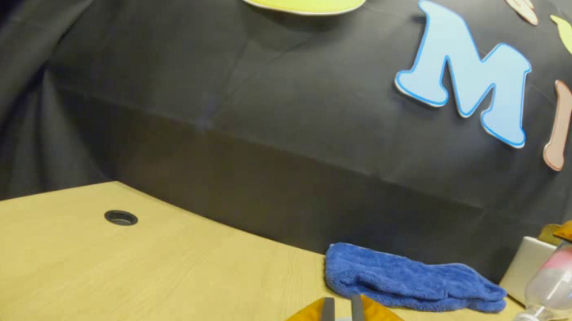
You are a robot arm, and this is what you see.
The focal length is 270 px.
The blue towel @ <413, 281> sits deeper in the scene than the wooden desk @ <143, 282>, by 11.9 cm.
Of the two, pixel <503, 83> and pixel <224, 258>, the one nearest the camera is pixel <224, 258>.
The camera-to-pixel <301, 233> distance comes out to 48.0 cm.
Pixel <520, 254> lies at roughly 38.7 cm from the camera.
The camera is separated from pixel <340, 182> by 47.4 cm.
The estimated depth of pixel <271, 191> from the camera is 48.4 cm.
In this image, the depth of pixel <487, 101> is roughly 45.2 cm.
